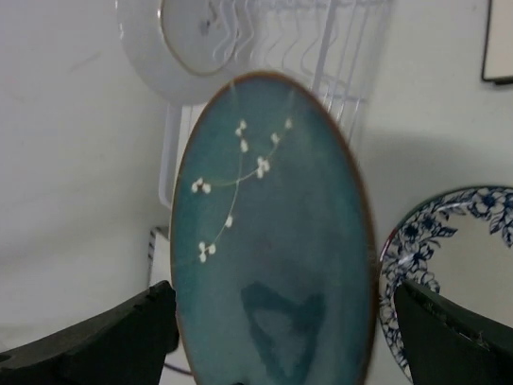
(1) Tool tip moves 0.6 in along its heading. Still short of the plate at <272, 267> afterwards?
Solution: yes
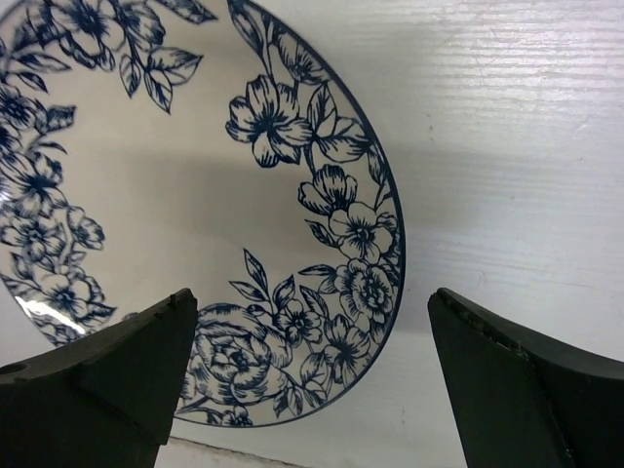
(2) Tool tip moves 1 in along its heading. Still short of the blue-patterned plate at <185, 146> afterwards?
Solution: yes
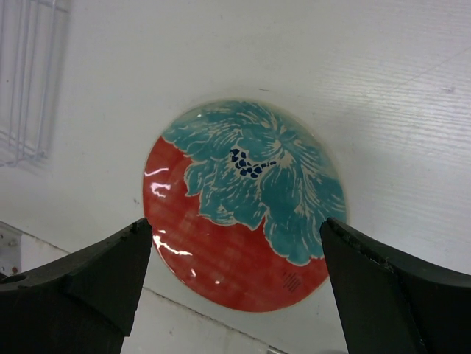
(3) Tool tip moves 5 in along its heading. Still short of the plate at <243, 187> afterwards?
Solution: no
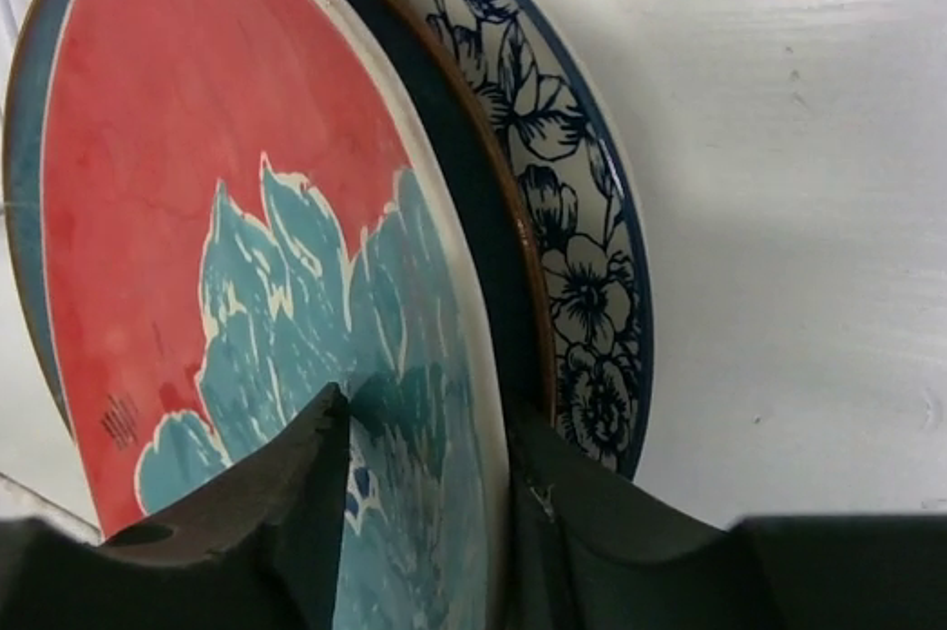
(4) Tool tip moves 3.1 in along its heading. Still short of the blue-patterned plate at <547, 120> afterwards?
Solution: no
